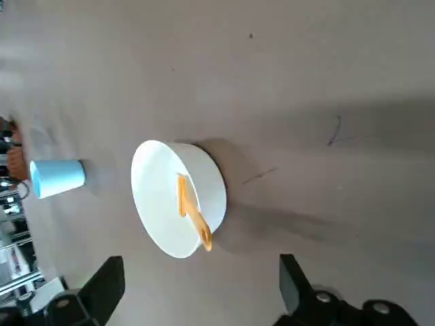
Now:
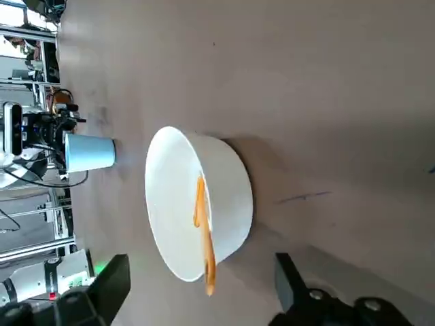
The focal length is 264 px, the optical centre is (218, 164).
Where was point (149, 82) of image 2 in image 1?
[113, 103]
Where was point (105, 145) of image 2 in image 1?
[73, 167]
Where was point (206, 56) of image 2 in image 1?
[168, 79]
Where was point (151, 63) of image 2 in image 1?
[113, 86]
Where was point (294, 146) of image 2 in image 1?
[248, 141]
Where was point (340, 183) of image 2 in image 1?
[282, 160]
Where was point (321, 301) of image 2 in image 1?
on the gripper
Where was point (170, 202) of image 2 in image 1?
[156, 202]
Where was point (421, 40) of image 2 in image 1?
[310, 68]
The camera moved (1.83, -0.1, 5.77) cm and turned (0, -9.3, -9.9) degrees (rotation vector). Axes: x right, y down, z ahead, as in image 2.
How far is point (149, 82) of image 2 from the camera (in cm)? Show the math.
Match in image 1: (113, 103)
Lens distortion: small
With the camera's turn undone = (113, 103) rotated by (0, 9.3, 9.9) degrees = (171, 93)
Shift in x = 171 - 149 = 22 px
Pixels from centre = 171 - 218 = -47 px
Depth = (focal length * move right - pixels from centre * move ahead) / shift = (264 * 1.83 - (-47) * 5.77) / 22 = (483.12 - (-271.19)) / 22 = 754.31 / 22 = 34.3 cm
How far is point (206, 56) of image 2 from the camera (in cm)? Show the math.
Match in image 1: (168, 79)
Lens distortion: small
With the camera's turn undone = (168, 79) rotated by (0, 9.3, 9.9) degrees = (226, 77)
Shift in y = 77 - 56 = 21 px
Pixels from centre = 77 - 164 = -87 px
Depth = (focal length * move down - pixels from centre * move ahead) / shift = (264 * (-0.1) - (-87) * 5.77) / 21 = (-26.4 - (-501.99)) / 21 = 475.59 / 21 = 22.6 cm
